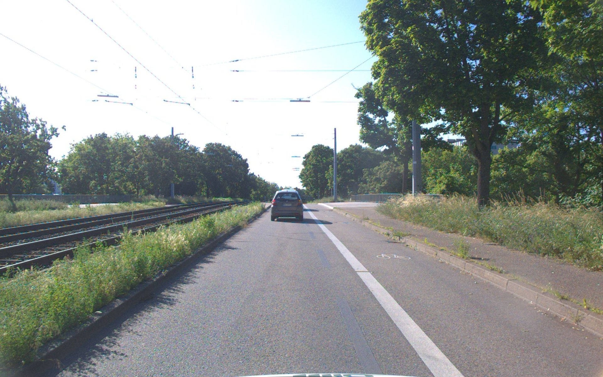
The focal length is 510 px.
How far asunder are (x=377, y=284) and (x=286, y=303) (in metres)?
1.99

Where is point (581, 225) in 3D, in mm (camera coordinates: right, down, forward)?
(5510, 758, 10166)

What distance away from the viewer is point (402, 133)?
3058 cm

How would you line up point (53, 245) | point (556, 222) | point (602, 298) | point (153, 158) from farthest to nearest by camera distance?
point (153, 158) → point (53, 245) → point (556, 222) → point (602, 298)

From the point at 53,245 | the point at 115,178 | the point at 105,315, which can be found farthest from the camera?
the point at 115,178

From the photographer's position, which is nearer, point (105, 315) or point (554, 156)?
point (105, 315)

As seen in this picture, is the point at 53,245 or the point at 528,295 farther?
the point at 53,245

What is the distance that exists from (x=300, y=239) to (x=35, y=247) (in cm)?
732

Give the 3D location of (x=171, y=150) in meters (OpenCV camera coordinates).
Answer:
(-19.20, -4.80, 72.10)

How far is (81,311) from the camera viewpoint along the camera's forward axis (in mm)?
5124

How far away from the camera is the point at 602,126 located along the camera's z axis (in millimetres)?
15786

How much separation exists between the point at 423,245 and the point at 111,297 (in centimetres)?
909

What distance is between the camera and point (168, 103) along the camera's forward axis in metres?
27.5

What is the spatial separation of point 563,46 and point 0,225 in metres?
17.7

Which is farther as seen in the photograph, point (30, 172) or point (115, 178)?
point (115, 178)

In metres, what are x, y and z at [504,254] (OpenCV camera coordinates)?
(4.27, 1.42, 10.93)

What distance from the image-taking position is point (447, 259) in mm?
11492

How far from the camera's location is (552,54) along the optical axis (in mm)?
9534

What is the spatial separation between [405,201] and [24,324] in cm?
2118

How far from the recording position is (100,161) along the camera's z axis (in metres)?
72.7

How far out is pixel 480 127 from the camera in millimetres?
17940

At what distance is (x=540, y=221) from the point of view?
458 inches

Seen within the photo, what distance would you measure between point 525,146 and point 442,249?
12838mm
